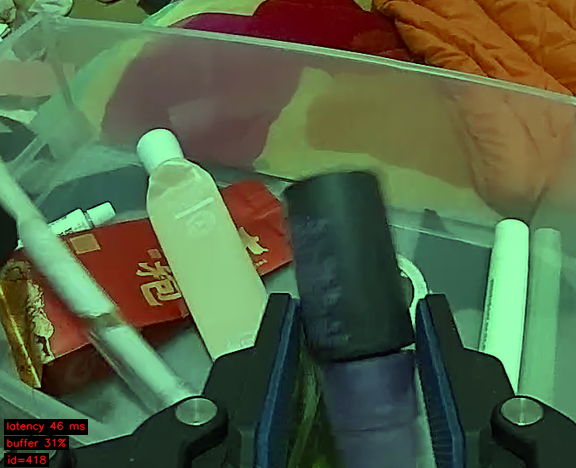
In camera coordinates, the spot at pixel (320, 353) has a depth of 4 inches.
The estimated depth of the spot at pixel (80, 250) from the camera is 8 inches.
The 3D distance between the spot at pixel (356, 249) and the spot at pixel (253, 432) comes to 2 inches.
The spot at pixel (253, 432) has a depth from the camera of 3 inches.
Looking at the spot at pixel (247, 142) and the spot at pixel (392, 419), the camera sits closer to the spot at pixel (392, 419).
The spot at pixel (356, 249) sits 4 inches from the camera.
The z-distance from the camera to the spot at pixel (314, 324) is 4 inches.
